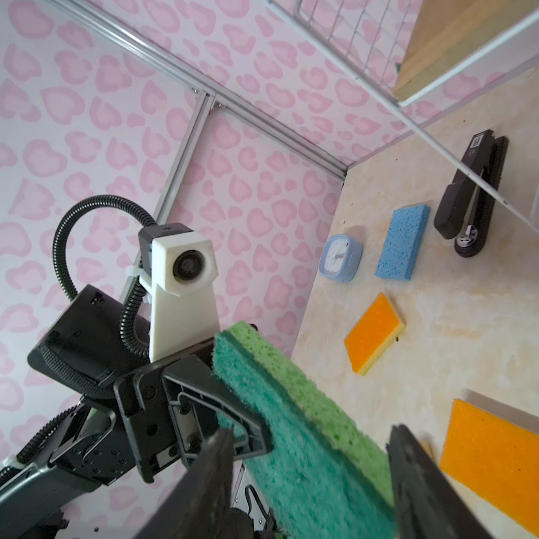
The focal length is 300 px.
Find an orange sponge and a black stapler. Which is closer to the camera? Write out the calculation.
Orange sponge: at (532, 476), depth ≈ 24.8 cm
Black stapler: at (462, 218), depth ≈ 37.3 cm
Comparison: 24.8 < 37.3
Answer: orange sponge
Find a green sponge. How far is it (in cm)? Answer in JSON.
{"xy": [322, 476], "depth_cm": 12.2}
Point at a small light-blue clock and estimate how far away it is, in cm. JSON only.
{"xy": [343, 249], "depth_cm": 61.9}
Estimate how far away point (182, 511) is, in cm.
6.3
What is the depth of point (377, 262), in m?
0.57
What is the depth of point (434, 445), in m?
0.35
